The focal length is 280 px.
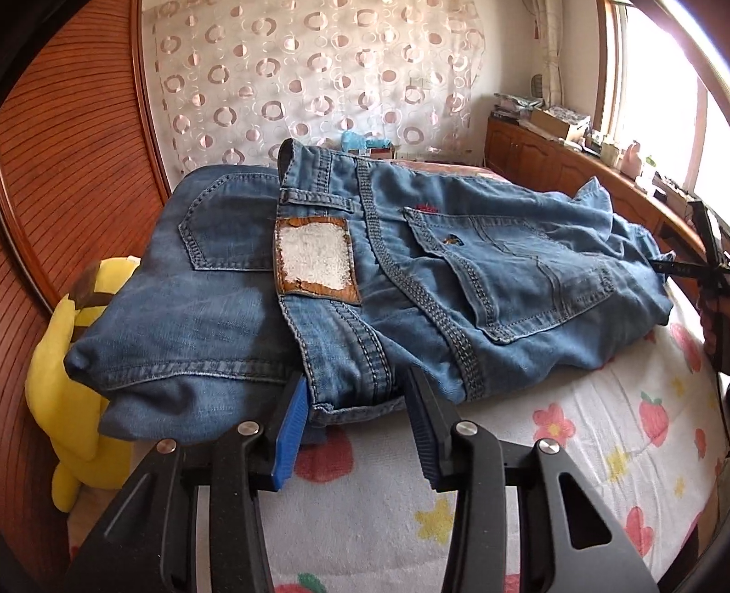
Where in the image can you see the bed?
[572, 457]

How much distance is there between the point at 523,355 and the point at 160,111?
225.1 cm

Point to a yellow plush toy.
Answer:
(66, 379)

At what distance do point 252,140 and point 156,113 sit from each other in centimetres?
79.1

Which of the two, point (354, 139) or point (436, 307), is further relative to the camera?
point (354, 139)

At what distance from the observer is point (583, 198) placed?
0.32m

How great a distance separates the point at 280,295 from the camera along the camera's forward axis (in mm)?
145

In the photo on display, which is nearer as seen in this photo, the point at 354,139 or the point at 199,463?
the point at 199,463

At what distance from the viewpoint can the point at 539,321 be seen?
0.16 metres

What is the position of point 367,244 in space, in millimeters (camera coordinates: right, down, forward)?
(2, -36, 195)

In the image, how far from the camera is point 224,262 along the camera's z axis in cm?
16.7

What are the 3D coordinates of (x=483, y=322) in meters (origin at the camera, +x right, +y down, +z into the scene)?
(0.068, 0.014, 0.155)

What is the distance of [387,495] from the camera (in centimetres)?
11.4

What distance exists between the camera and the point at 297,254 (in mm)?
168

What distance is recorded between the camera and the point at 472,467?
0.189 ft

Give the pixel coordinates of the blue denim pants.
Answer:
(365, 282)

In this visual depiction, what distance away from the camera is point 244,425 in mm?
74

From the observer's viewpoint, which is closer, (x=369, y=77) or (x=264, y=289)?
(x=264, y=289)

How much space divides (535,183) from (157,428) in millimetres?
2020

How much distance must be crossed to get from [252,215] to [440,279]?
148 millimetres
